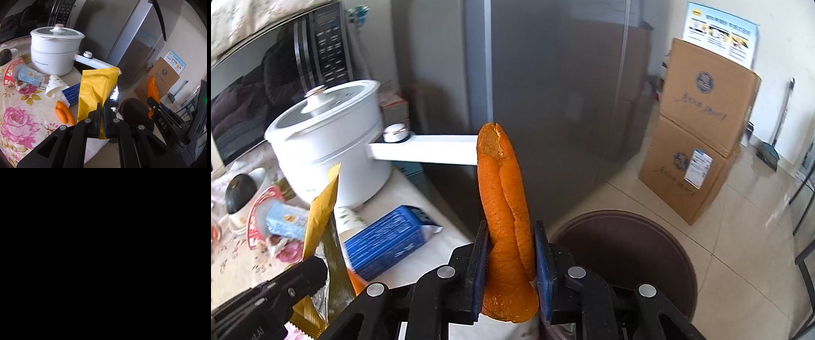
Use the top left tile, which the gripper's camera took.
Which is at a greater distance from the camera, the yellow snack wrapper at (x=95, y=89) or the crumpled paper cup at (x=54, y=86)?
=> It would be the crumpled paper cup.
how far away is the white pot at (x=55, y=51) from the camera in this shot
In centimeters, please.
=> The white pot at (x=55, y=51) sits about 20.9 centimeters away.
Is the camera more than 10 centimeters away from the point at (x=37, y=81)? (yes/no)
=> Yes
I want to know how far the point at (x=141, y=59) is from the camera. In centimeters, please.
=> Roughly 53.2 centimeters.
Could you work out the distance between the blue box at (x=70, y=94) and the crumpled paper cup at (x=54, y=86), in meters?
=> 0.061 meters or so.
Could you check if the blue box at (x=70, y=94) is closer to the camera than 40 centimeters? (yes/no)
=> Yes
